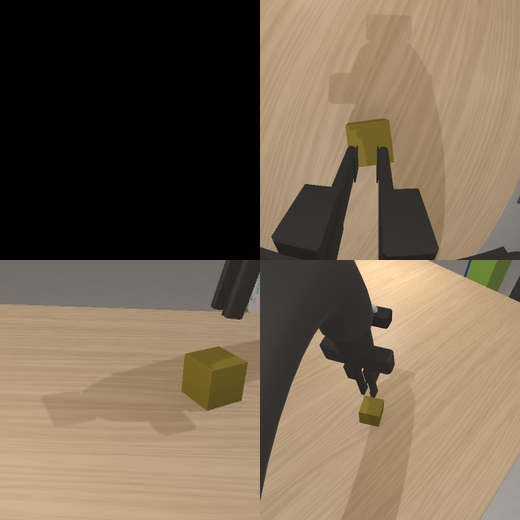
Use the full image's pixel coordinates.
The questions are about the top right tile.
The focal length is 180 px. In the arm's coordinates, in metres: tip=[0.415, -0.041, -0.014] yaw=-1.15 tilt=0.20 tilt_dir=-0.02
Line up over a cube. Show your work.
Cube: pixel (369, 139)
Where the gripper would land: (365, 146)
Offset right in the picture ≈ 0.005 m
Offset up in the picture ≈ 0.009 m
Picture right, in the arm's axes = (cos(yaw), sin(yaw)) = (cos(-1.15), sin(-1.15)) = (0.408, -0.913)
Picture up, in the arm's axes = (-sin(yaw), cos(yaw)) = (0.913, 0.408)
Move = offset right · picture right + offset up · picture up = 0.005 · (0.408, -0.913) + 0.009 · (0.913, 0.408) = (0.010, -0.001) m
Goal = tip + move = (0.415, -0.041) + (0.010, -0.001) = (0.425, -0.042) m
Distance to move = √(0.010² + (-0.001)²) = 0.010 m
Already lined up (within 0.02 m)? 0.010 < 0.02, so yes
